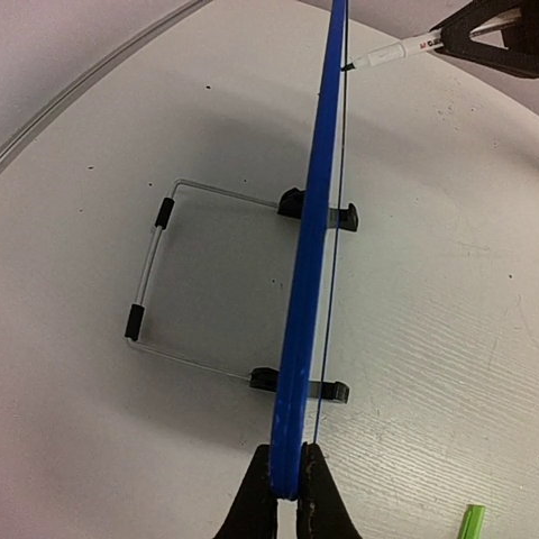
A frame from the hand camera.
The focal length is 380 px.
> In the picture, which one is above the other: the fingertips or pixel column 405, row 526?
the fingertips
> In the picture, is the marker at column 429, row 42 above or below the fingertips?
above
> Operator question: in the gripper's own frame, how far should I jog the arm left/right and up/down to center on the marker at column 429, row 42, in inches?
right 2.9, up 4.7
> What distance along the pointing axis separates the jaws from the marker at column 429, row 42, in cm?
14.7
